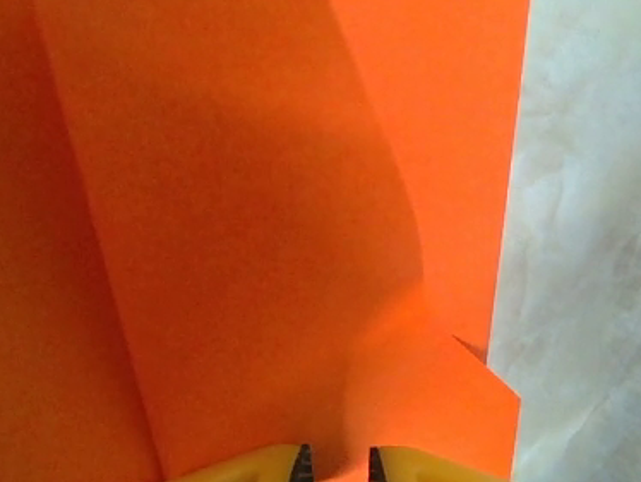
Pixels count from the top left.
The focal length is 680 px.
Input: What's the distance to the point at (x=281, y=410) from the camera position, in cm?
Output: 8.6
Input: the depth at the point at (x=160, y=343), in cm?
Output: 7.3
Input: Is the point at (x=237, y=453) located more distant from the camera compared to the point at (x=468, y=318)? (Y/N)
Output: N.
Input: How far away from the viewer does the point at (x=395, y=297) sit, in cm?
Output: 9.4
